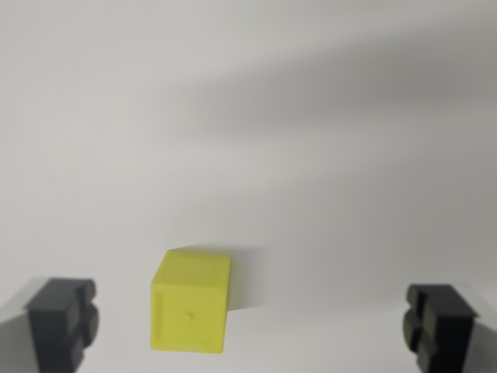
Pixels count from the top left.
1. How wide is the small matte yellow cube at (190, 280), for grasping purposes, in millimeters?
53 millimeters
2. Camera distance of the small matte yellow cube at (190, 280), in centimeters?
28.4 centimeters
